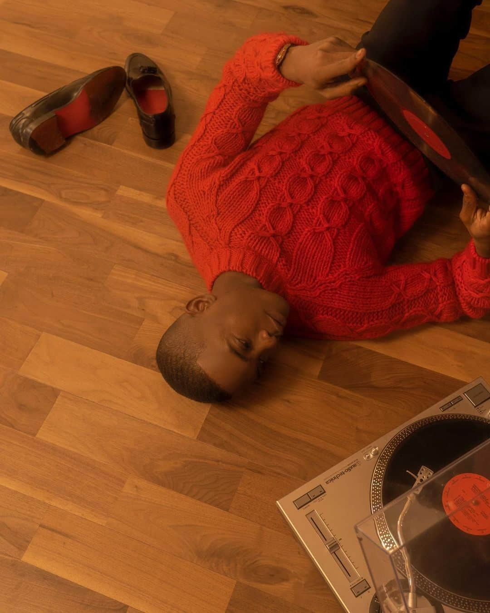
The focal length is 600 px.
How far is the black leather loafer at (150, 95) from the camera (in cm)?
135.9
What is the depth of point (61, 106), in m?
1.33
